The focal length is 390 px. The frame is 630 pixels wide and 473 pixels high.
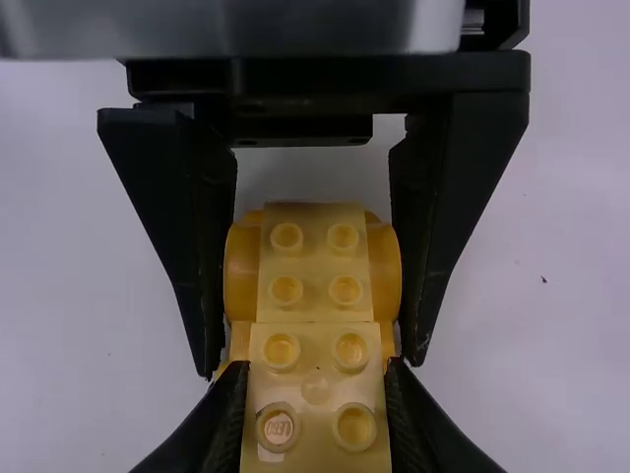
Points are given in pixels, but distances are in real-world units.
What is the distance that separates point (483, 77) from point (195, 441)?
0.09m

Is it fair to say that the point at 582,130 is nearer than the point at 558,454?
No

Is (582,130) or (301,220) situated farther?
(582,130)

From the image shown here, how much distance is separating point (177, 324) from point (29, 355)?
51mm

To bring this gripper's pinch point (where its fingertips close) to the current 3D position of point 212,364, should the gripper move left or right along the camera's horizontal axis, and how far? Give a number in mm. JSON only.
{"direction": "left", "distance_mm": 32}

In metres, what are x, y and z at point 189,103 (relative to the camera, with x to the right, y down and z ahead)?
(-0.031, -0.034, 0.095)

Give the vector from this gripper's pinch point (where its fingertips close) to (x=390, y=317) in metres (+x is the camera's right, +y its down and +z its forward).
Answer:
(0.021, -0.012, 0.019)

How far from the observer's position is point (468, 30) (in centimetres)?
9.2

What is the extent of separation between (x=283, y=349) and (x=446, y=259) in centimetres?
4.9

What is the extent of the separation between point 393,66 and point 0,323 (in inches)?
6.16

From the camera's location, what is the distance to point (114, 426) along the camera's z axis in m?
0.12

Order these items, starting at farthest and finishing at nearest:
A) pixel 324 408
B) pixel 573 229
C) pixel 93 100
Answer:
1. pixel 93 100
2. pixel 573 229
3. pixel 324 408

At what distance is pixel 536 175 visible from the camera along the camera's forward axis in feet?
0.59

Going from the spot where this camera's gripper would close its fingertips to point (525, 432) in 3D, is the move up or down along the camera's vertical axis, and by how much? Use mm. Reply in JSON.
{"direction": "down", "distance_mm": 29}

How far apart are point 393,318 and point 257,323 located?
4.3 cm

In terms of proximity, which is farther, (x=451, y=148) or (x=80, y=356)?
(x=80, y=356)

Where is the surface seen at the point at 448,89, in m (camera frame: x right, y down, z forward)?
(0.029, -0.034, 0.085)

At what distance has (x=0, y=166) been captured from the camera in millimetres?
170

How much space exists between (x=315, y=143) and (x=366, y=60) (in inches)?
2.24

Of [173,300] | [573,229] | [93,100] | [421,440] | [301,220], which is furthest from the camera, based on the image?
[93,100]

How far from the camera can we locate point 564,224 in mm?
167

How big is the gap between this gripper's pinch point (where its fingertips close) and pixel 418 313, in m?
0.04

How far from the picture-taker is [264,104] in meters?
0.09

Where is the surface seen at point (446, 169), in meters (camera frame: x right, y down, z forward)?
(0.031, -0.017, 0.093)

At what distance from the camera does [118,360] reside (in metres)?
0.13

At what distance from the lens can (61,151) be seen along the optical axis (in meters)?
0.17

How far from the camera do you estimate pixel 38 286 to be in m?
0.14
